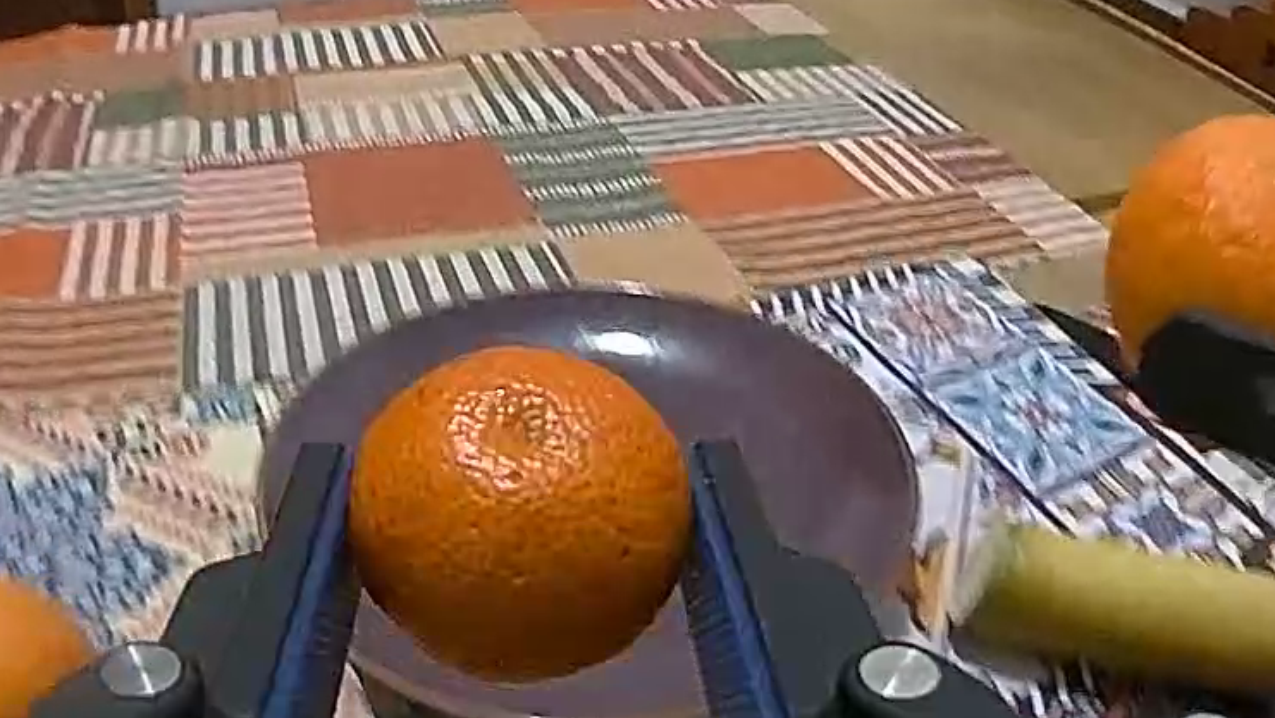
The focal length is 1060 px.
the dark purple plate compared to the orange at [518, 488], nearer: the orange
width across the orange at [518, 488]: 3.5 centimetres
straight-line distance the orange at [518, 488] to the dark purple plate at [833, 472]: 24.0 centimetres
